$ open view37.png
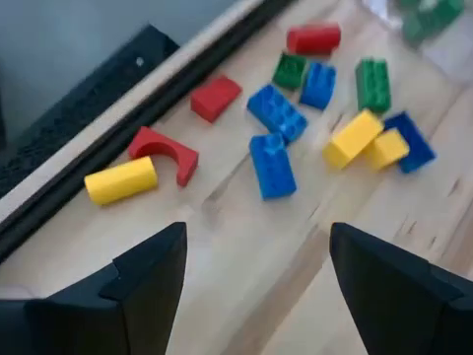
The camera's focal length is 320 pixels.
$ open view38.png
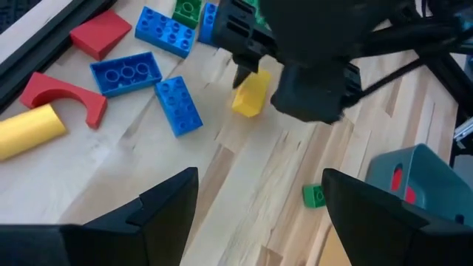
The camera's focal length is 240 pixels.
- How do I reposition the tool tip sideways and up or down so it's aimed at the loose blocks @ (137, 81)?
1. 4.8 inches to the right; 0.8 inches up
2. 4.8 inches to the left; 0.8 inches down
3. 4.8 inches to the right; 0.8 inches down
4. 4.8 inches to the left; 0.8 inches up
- 4
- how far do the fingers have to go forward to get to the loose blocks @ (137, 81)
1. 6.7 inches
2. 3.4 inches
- 1
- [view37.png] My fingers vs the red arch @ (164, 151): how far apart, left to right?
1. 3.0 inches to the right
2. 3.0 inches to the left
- 2
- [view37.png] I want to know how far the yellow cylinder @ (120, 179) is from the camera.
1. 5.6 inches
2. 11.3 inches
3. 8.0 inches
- 2
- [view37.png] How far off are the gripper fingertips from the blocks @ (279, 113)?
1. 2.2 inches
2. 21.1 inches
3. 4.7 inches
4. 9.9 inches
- 4
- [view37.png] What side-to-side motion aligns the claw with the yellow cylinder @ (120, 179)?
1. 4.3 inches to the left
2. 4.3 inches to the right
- 1
